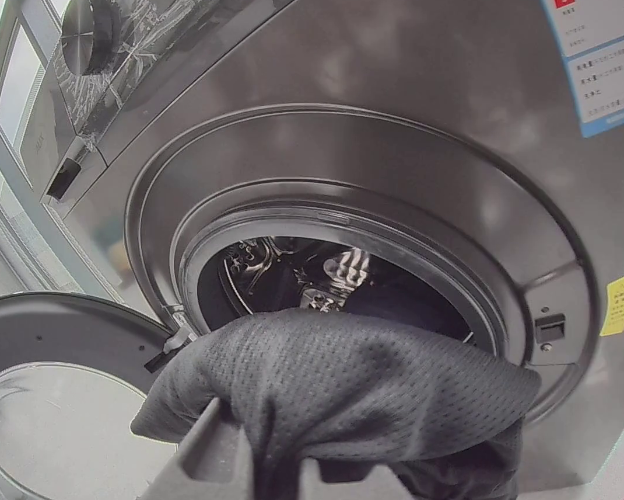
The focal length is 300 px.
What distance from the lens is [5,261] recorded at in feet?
7.830

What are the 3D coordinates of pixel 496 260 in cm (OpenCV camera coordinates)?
(11.5, 0.9, 17.8)

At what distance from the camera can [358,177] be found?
172 mm

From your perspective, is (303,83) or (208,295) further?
(208,295)

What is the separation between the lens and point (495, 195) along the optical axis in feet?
0.489

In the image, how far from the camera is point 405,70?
0.400ft

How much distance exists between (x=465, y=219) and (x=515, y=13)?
108 mm

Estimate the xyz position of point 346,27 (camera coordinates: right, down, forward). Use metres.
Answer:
(0.019, -0.099, 0.116)

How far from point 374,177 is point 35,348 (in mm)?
416

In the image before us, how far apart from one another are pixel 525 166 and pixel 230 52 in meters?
0.163

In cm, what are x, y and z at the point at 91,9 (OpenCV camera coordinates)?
(-14.1, -15.4, 12.5)

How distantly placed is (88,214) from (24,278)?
3.816 m

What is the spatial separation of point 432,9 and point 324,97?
66 mm

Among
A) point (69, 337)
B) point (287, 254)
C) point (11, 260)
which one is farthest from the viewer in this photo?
point (11, 260)

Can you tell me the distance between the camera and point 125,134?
0.195 meters

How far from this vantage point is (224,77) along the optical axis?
147 millimetres

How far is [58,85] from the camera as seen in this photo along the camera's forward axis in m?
0.185

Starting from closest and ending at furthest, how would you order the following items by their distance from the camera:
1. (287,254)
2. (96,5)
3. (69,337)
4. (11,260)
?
1. (96,5)
2. (69,337)
3. (287,254)
4. (11,260)

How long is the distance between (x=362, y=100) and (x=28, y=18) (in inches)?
69.35

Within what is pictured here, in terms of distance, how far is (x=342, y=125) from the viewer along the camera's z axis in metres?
0.150

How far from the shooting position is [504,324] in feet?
0.668

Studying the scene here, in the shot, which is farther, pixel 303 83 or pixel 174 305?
pixel 174 305

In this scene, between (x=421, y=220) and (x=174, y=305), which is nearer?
(x=421, y=220)
